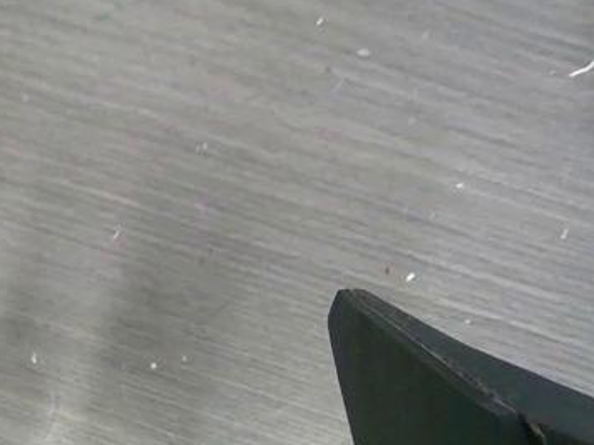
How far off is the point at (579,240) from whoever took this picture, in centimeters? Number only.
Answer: 30.8
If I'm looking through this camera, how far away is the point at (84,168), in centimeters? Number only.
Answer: 27.2
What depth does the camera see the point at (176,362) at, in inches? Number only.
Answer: 10.5
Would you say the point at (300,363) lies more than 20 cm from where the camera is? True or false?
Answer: True.
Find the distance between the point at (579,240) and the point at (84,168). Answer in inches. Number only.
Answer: 7.6
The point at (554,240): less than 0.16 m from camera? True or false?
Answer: False.
